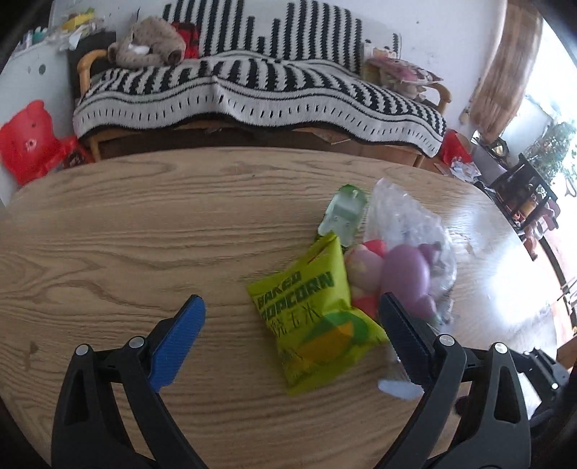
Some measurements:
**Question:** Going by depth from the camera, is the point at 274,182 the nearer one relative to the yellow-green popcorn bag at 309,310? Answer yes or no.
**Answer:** No

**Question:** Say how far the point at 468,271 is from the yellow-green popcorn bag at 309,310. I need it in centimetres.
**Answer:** roughly 25.6 centimetres

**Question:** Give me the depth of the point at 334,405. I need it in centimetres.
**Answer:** Looks like 11.9 centimetres.

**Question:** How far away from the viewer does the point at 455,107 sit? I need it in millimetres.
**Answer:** The camera is 1417 millimetres from the point at 455,107.

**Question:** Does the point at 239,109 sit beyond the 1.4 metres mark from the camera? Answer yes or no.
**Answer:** No

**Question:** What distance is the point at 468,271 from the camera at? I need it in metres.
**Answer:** Around 0.225 metres.

